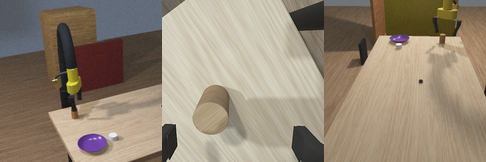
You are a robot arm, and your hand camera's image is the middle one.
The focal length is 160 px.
Tell me the along-axis distance from the gripper's tips to the cylinder. Answer in m.

Measured along the approach axis, the fingertips are short of the cylinder by 0.008 metres.

So if I just push forward from here, do I pass within 0.01 metres of the cylinder? (yes/no)

No.

